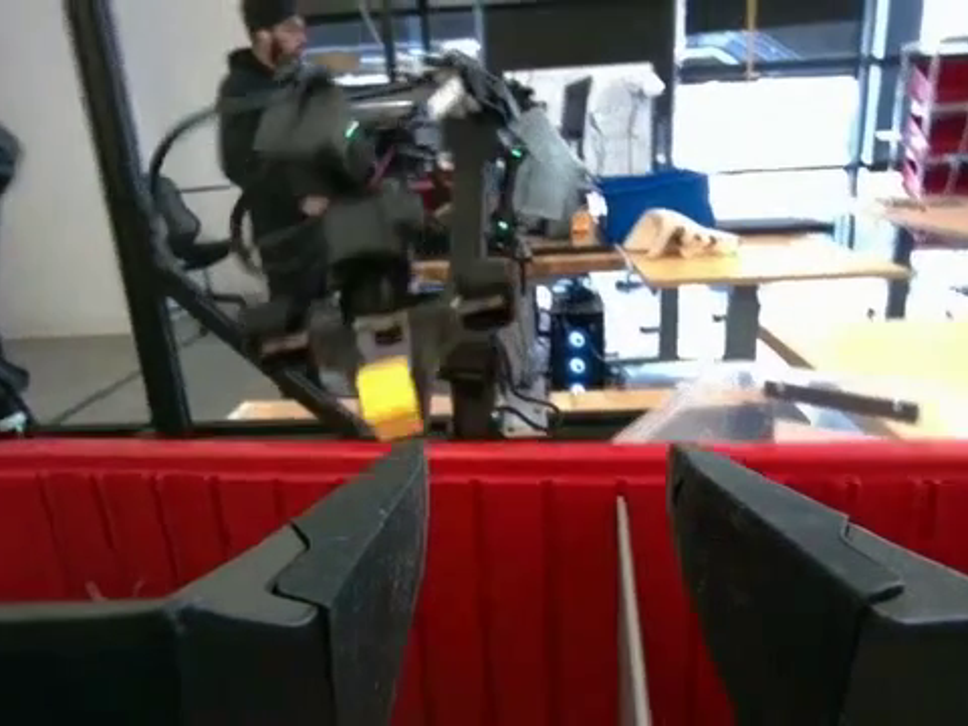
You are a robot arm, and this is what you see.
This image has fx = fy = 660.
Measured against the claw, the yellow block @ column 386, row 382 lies left.
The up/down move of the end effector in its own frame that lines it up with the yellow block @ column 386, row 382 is 0.102 m down.
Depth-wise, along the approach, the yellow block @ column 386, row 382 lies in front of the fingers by 0.281 m.
